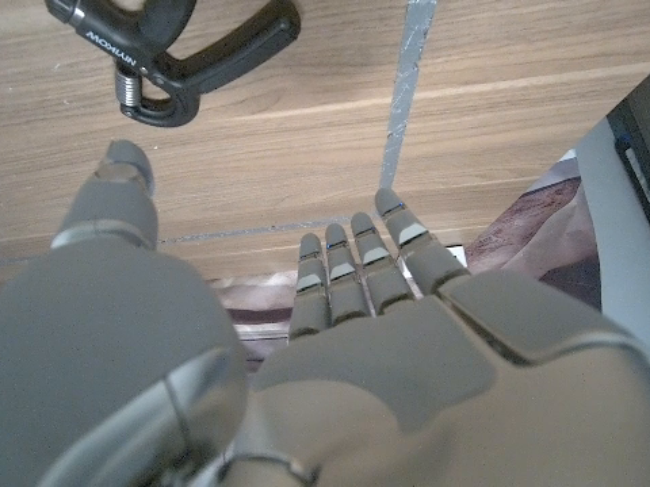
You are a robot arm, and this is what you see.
### Estimate the camera's range to the grip strengthener near (234, 52). (in cm)
20.2 cm

### is the spot at (530, 148) more distant from the lens than the spot at (626, 153)
No

### Compared with the spot at (280, 306), is the spot at (266, 184) closer to the camera?
Yes

### i need the depth for the spot at (253, 153)
(in cm)
32.7 cm

### Straight-line distance, the grip strengthener near (234, 52) to the spot at (325, 68)? (in cm)
7.1 cm

### Depth reading at the spot at (325, 68)? (in cm)
23.8 cm

### What's the depth to the spot at (94, 72)? (in cm)
22.7 cm

